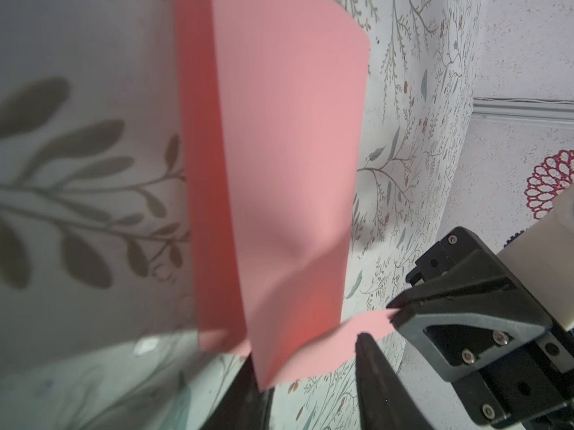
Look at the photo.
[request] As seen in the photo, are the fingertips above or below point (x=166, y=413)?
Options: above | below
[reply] above
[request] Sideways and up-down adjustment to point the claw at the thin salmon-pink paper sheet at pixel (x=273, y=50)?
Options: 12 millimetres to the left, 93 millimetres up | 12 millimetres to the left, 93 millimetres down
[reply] 12 millimetres to the left, 93 millimetres up
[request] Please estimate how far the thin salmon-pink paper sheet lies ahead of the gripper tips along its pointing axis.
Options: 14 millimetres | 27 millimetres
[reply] 27 millimetres
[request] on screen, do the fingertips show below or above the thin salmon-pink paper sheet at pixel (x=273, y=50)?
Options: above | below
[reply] below
